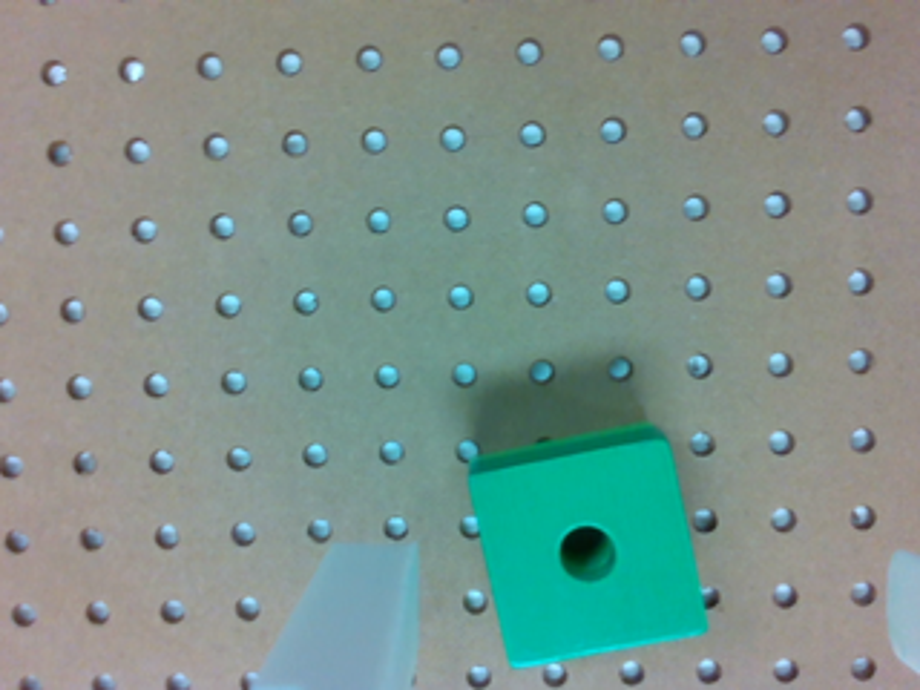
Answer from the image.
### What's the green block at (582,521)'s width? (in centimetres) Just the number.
5.7

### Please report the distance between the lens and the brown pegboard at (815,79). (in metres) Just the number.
0.269

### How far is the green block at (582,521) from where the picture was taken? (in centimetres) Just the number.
25.2

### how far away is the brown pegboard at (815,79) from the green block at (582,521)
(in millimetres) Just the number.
151

